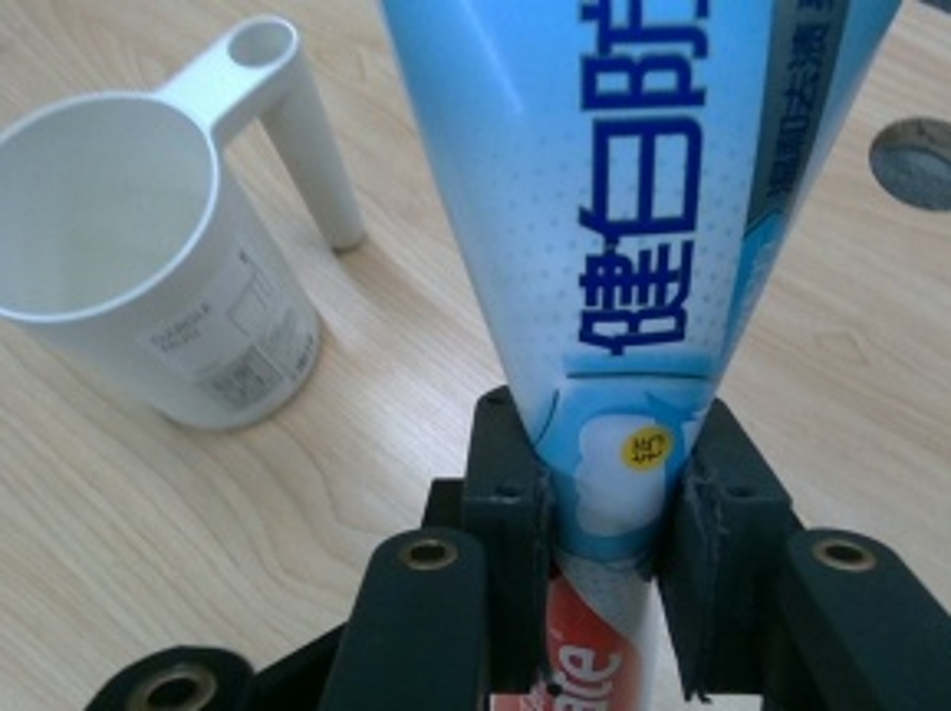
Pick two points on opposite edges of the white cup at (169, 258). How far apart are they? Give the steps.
Real span ≈ 11.3 cm
Opposite edges: (99, 95), (242, 427)
Apparent span = √((242 - 99)² + (427 - 95)²) = 361 px
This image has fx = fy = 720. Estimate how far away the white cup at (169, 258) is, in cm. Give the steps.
Distance from the camera = focal length × real span / apparent span = 720 × 11.3 / 361 = 22.5 cm
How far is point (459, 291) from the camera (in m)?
0.286
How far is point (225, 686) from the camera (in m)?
0.058
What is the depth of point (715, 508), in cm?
7.7
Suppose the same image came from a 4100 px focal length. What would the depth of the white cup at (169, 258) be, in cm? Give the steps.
Distance from the camera = focal length × real span / apparent span = 4100 × 11.3 / 361 = 128.3 cm
